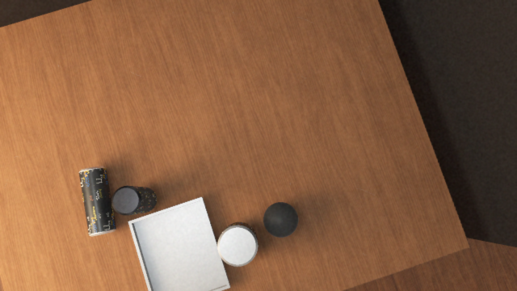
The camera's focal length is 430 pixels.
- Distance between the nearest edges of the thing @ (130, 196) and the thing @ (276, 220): 22.3 centimetres
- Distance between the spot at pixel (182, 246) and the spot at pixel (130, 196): 18.0 centimetres
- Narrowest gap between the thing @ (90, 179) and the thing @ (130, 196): 3.3 centimetres
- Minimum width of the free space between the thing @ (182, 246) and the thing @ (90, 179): 2.5 centimetres
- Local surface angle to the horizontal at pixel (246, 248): 0°
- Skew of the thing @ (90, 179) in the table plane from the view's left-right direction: 78°
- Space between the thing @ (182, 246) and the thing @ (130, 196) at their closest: 0.6 centimetres
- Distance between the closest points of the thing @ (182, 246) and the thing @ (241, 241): 0.8 centimetres
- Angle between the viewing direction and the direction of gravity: 7°
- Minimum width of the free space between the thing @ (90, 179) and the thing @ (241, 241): 21.2 centimetres
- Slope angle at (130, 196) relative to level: 0°
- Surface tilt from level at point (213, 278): 0°
